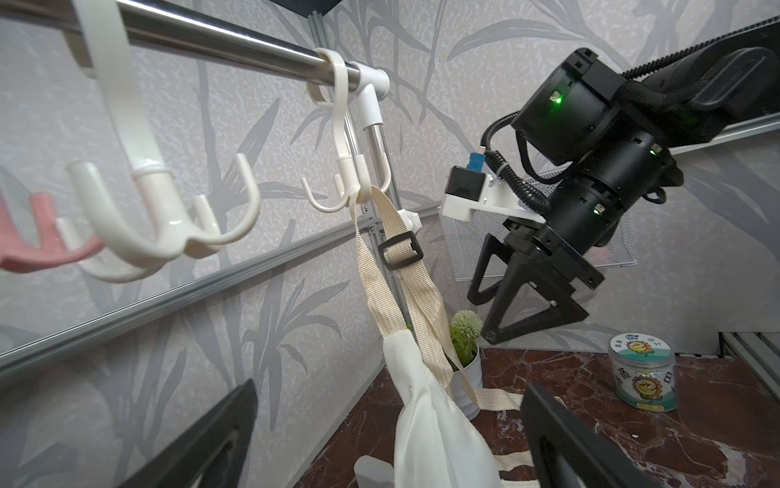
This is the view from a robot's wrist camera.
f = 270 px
Question: Please report the distance between the lens and the black buckle @ (401, 253). (Unit: meters) Leave out the unit.
Answer: 0.248

Question: To get my fingers lined up with the black buckle @ (401, 253), which way and how far do I move sideways? (Unit: meters)
Answer: 0.012 right

